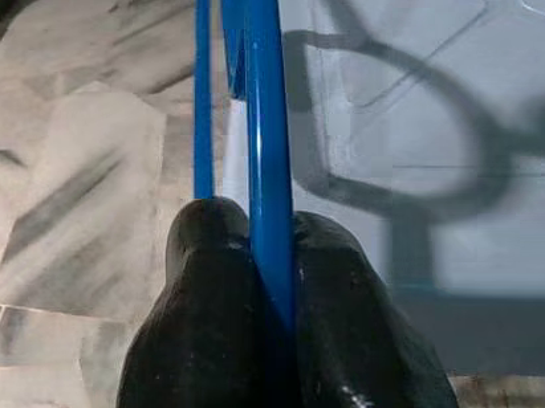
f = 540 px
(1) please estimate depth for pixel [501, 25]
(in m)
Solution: Approx. 0.210 meters.
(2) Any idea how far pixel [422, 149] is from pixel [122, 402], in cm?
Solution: Approx. 12.4 centimeters.
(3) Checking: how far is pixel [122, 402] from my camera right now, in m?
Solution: Approx. 0.061 meters.
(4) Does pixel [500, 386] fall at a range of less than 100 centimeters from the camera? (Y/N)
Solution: Y.
